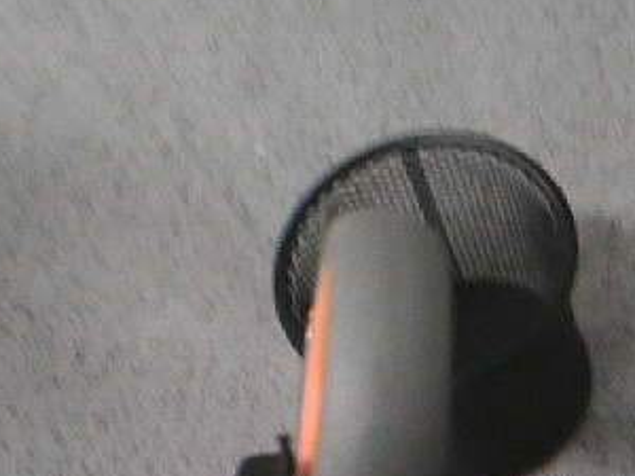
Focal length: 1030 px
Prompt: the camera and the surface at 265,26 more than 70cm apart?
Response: nope

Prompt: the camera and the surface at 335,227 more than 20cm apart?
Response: nope

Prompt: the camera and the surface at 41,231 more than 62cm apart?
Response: nope

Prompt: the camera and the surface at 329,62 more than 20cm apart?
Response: yep

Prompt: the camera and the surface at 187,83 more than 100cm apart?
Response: nope

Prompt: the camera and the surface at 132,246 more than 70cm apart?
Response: nope

